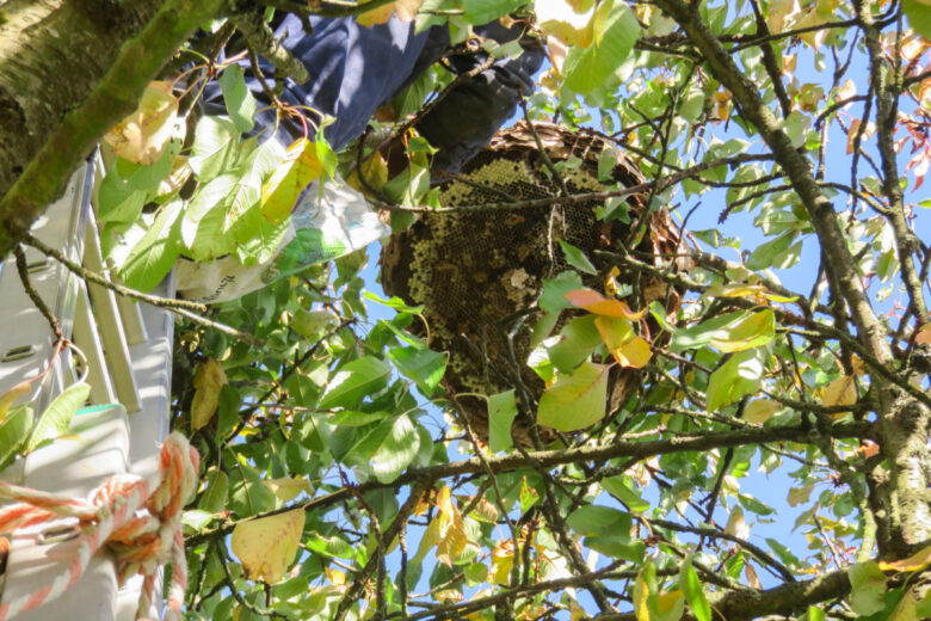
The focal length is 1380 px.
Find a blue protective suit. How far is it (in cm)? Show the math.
Pixel: (383, 74)
Opposite edges: (207, 88), (531, 91)
Span in pixels = √((531 − 207)² + (91 − 88)²) = 324 px
Physical span ≈ 39.4 cm
Distance from the camera = focal length × physical span / span in pixels = 1380 × 39.4 / 324 = 167.8 cm
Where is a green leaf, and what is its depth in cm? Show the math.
Pixel: (154, 250)
Opposite edges: (133, 288), (182, 202)
Span in pixels = √((182 − 133)² + (288 − 202)²) = 99 px
Physical span ≈ 8.7 cm
Distance from the camera = focal length × physical span / span in pixels = 1380 × 8.7 / 99 = 121.3 cm
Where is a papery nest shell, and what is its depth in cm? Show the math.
Pixel: (519, 258)
Opposite edges: (438, 349), (620, 153)
Span in pixels = √((620 − 438)² + (349 − 153)²) = 267 px
Physical span ≈ 35.1 cm
Distance from the camera = focal length × physical span / span in pixels = 1380 × 35.1 / 267 = 181.4 cm
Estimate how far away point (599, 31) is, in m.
1.089
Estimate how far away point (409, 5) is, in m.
1.364
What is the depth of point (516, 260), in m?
1.783
